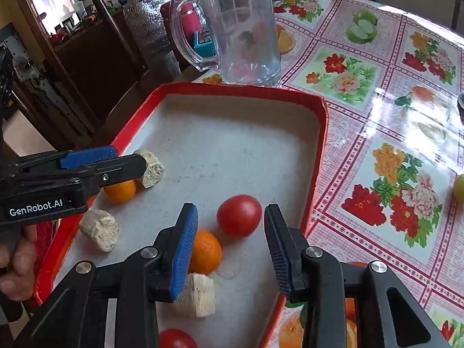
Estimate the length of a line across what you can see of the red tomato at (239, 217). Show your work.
Physical span ≈ 3.1 cm
Endpoints: (239, 194), (239, 237)
Span in the image = 237 - 194 = 43 px
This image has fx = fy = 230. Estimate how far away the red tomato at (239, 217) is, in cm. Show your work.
Distance = focal length · physical span / span in the image = 230 · 3.1 / 43 = 16.6 cm
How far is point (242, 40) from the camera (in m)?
0.226
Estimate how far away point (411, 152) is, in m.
0.172
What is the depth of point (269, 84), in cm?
26.9
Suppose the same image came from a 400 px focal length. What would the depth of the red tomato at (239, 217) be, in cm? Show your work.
Distance = focal length · physical span / span in the image = 400 · 3.1 / 43 = 28.8 cm
